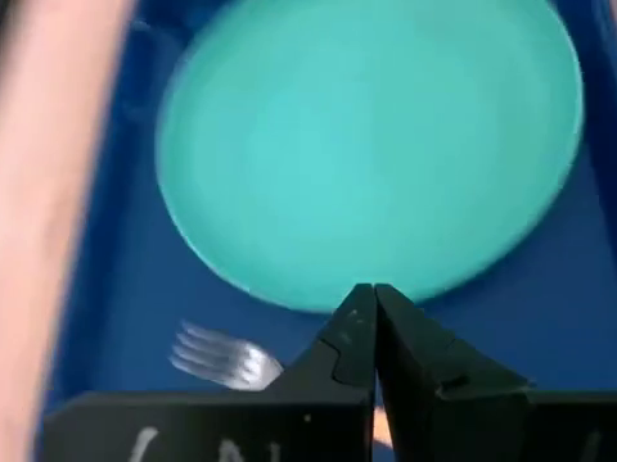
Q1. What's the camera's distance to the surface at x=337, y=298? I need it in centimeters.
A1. Roughly 22.3 centimeters

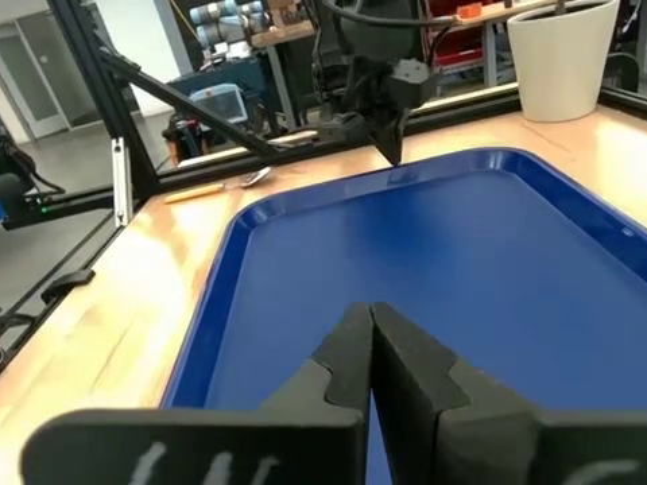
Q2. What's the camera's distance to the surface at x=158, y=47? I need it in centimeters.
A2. Roughly 485.7 centimeters

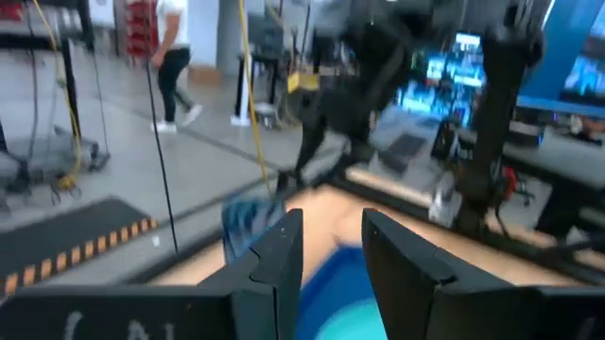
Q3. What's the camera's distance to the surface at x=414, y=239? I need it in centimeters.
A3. Roughly 7.9 centimeters

